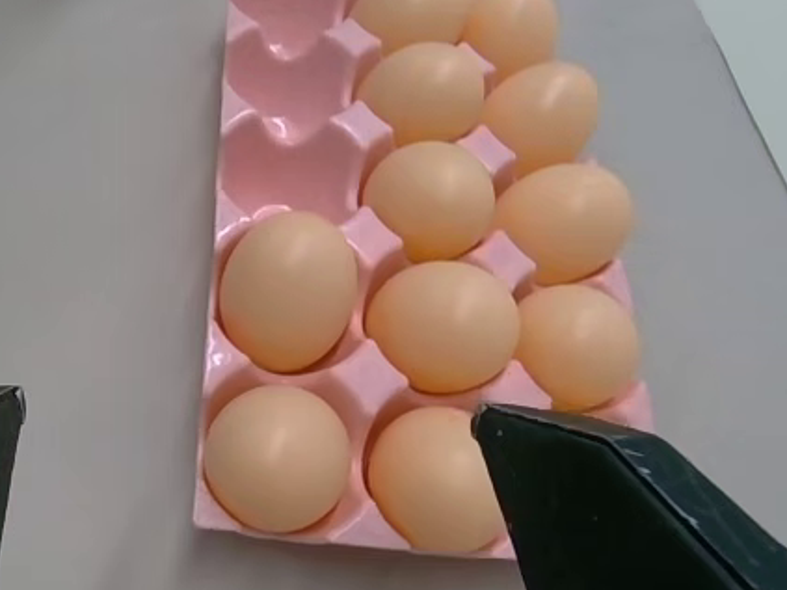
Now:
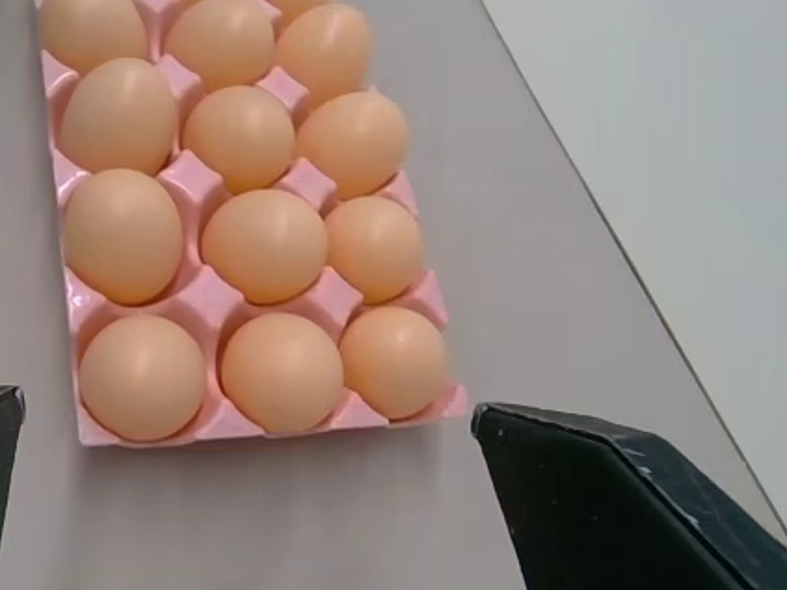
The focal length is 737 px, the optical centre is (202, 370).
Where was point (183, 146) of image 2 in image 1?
[362, 201]
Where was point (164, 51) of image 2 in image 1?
[356, 97]
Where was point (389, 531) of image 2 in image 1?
out of view
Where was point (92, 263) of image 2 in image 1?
[242, 318]
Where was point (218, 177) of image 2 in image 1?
[398, 241]
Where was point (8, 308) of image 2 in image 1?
[143, 353]
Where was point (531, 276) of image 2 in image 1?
[768, 404]
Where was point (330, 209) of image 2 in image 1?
[525, 293]
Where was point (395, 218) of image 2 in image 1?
[605, 314]
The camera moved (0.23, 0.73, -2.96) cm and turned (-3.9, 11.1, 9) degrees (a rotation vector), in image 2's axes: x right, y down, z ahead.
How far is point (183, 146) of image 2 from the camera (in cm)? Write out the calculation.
In image 1: (362, 201)
Lens distortion: small
With the camera's turn undone = (362, 201) rotated by (3.9, -11.1, -9) degrees = (187, 139)
Disparity in y = 139 - 146 = -7 px, too small to triangulate
Depth ≈ 26.8 cm
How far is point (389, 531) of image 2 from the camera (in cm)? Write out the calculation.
In image 1: out of view, so can't triangulate
Depth ≈ 25.8 cm
